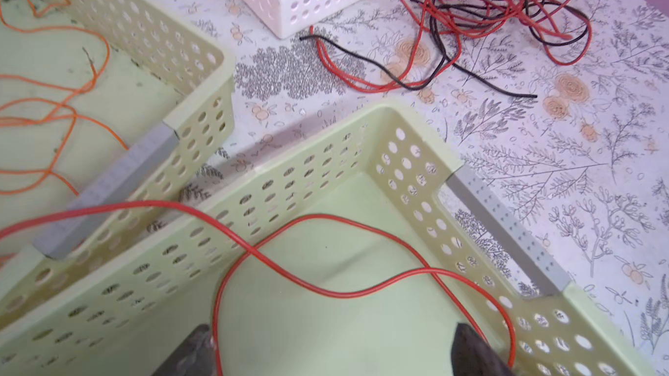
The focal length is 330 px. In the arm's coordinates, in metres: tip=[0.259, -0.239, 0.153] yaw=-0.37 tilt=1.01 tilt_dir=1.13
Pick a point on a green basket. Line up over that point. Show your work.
Green basket: at (327, 364)
Spot straight below the gripper: (309, 356)
Offset right in the picture ≈ 0.012 m
Offset up in the picture ≈ -0.005 m
Picture right, in the arm's axes = (cos(yaw), sin(yaw)) = (cos(-0.37), sin(-0.37)) = (0.932, -0.362)
Picture up, in the arm's axes = (-sin(yaw), cos(yaw)) = (0.362, 0.932)
Move = offset right * picture right + offset up * picture up = 0.012 * (0.932, -0.362) + (-0.005) * (0.362, 0.932) = (0.009, -0.009) m
New position = tip + move = (0.259, -0.239) + (0.009, -0.009) = (0.268, -0.248) m
Length of the move = sqrt(0.009^2 + (-0.009)^2) = 0.013 m
Lined up before moving (within 0.02 m)? 0.013 < 0.02, so yes
